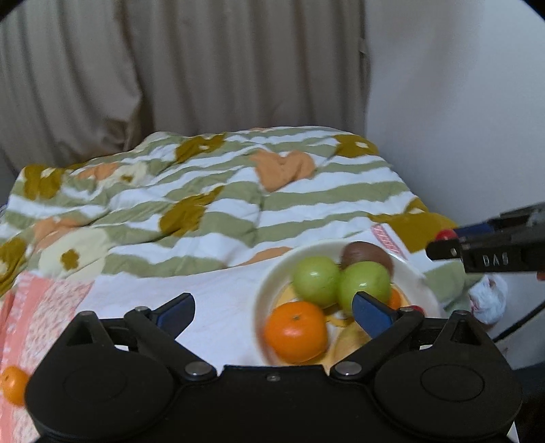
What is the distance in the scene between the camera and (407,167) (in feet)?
3.060

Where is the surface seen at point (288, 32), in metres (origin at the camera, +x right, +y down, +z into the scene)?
(0.072, -0.969, 0.905)

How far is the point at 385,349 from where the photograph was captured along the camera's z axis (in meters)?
0.070

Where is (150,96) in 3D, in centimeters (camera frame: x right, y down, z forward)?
(-59.7, -68.8, 98.9)

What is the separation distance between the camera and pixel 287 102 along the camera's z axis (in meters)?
1.191

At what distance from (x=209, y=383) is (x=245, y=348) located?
200mm

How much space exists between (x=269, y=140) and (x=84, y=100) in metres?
0.948

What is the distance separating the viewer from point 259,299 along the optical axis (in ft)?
0.825

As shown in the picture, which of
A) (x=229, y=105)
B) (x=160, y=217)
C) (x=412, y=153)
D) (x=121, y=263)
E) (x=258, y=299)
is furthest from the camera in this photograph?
(x=229, y=105)

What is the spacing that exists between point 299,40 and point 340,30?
218mm

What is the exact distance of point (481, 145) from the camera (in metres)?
0.514

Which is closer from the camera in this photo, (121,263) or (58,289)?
(58,289)

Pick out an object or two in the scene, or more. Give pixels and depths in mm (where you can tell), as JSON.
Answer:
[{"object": "loose orange", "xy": [14, 385]}, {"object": "cream bowl", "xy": [264, 290], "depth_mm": 260}, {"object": "small red fruit", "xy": [446, 234]}]

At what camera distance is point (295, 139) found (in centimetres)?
101.2

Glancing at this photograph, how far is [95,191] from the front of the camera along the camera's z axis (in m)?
0.771

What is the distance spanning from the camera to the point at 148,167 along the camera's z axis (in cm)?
89.0

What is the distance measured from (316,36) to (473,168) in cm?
94.3

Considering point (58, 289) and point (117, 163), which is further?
point (117, 163)
